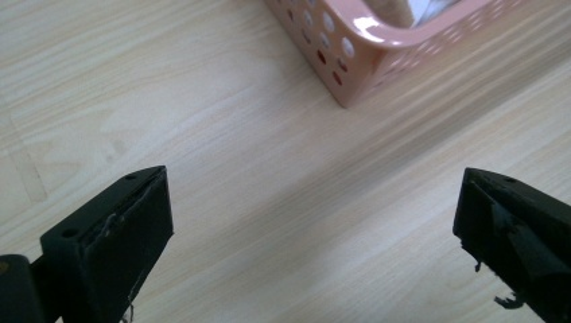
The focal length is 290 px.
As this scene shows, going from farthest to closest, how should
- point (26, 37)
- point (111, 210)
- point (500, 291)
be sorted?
point (26, 37) → point (500, 291) → point (111, 210)

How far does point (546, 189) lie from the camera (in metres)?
0.171

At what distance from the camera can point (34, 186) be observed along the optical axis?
0.167m

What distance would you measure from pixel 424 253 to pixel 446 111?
0.286 feet

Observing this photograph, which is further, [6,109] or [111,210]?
[6,109]

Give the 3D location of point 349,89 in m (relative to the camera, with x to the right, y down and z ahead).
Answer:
(0.033, -0.038, 0.153)

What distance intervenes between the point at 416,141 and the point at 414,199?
0.035m

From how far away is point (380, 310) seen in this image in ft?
0.515

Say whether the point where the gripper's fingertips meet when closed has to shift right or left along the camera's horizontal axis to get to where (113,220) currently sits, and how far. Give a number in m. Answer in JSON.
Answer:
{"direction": "left", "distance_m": 0.048}

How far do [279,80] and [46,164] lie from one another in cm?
14.7

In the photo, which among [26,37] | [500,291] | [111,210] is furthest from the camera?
[26,37]

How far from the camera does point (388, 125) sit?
17.7 centimetres

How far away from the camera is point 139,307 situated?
15.6 centimetres

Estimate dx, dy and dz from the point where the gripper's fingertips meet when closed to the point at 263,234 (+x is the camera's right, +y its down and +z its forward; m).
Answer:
(-0.022, 0.034, 0.050)

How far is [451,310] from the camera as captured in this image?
15.8 centimetres

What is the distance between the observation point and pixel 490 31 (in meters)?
0.190

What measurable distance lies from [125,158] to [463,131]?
0.667 feet

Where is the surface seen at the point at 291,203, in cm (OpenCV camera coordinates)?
(0.3, 2.4, 16.7)

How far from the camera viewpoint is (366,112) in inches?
7.03

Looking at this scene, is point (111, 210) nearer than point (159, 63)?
Yes

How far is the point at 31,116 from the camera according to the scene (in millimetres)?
175

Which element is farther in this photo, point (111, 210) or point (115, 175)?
point (115, 175)

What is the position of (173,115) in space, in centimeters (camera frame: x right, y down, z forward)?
(-6.8, -2.8, 17.7)

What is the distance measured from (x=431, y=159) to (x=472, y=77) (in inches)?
2.43

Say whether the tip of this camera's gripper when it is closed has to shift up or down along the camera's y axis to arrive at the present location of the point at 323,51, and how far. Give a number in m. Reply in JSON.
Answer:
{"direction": "up", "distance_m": 0.065}

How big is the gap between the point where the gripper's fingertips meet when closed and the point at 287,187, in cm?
5.7

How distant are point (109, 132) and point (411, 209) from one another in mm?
183
